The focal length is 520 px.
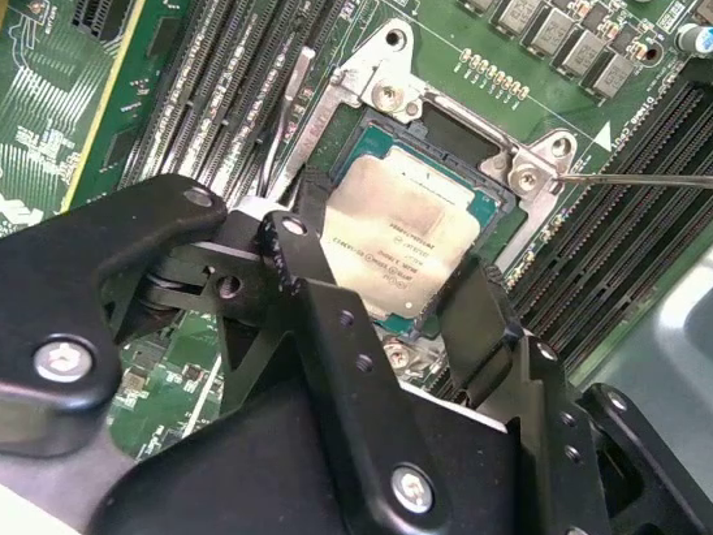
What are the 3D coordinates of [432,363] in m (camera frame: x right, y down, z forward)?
(0.027, 0.033, 0.179)

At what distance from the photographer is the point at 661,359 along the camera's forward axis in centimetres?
16.5

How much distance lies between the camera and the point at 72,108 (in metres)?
0.143

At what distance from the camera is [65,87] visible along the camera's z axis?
140 millimetres

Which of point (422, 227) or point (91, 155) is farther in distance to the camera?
point (422, 227)

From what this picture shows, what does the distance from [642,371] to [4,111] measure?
0.210 meters

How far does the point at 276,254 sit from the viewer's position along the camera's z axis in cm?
10.4

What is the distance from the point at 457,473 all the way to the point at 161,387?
0.449 feet

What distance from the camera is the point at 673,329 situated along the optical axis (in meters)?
0.167

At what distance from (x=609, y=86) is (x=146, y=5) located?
115 millimetres

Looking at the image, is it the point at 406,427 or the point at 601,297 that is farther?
the point at 601,297

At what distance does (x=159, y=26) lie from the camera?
0.115m

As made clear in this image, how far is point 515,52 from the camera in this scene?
138 millimetres

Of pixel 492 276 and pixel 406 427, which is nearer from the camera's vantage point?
pixel 406 427

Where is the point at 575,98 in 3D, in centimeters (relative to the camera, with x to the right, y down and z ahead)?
(6.2, -4.8, 14.3)

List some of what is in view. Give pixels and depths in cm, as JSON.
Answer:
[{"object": "socket", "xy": [387, 87], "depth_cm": 13.6}]

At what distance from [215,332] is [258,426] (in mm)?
111

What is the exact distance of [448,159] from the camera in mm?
146
